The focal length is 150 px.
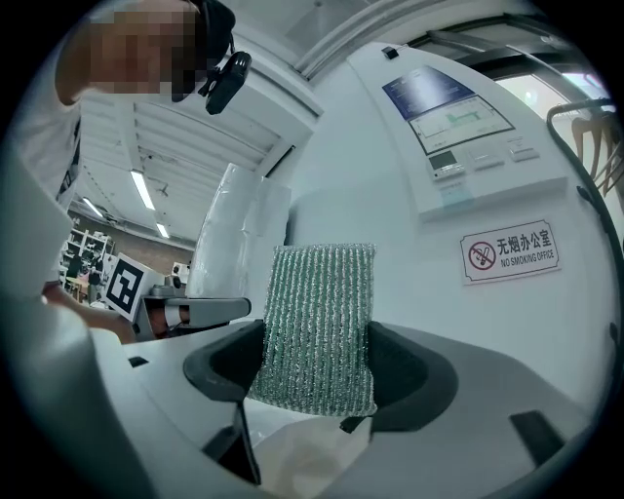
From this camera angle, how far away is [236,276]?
1.688 ft

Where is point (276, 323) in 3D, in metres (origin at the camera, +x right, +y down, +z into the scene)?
(-0.024, 0.048, 0.088)

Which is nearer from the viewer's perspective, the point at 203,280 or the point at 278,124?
the point at 203,280

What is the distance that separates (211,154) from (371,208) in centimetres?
200.1

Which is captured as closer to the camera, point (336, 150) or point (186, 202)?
point (336, 150)

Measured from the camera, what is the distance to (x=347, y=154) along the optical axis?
2.095ft

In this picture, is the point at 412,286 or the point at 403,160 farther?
the point at 403,160

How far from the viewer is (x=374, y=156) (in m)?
0.512

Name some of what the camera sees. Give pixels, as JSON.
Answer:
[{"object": "green mesh scrubber", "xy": [317, 323]}]

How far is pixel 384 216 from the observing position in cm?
43.1

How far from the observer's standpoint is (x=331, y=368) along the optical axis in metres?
0.069

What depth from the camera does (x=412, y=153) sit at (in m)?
0.354

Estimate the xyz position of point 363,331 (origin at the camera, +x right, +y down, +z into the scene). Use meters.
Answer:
(0.029, 0.049, 0.078)

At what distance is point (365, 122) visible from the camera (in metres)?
0.604

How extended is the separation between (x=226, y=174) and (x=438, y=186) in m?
0.785

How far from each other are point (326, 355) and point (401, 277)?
0.357 meters

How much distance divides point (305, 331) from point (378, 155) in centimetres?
64.7

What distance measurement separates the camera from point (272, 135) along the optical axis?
1.258 meters
